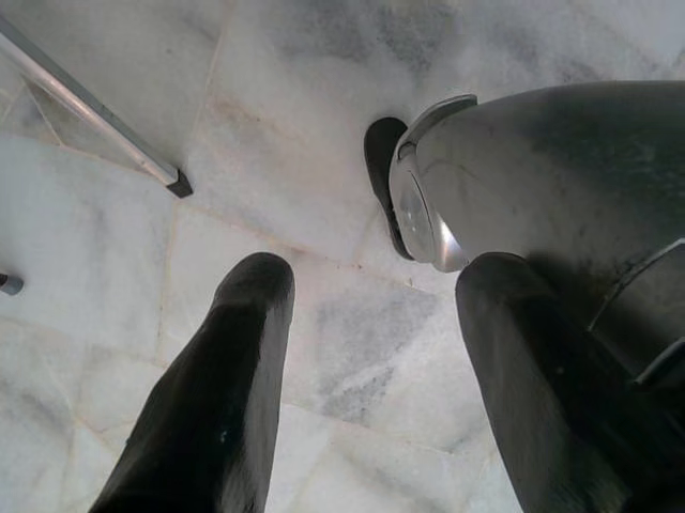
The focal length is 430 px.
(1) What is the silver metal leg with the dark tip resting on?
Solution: The silver metal leg is resting on the marble floor.
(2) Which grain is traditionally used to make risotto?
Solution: Rice
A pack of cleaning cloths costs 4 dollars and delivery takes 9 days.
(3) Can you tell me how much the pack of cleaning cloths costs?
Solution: 4 dollars
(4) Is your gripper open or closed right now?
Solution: It is open.
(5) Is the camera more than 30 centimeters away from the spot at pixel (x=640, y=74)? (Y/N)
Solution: Y
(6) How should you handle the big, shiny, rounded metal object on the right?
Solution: Gently, to avoid scratching or denting it.
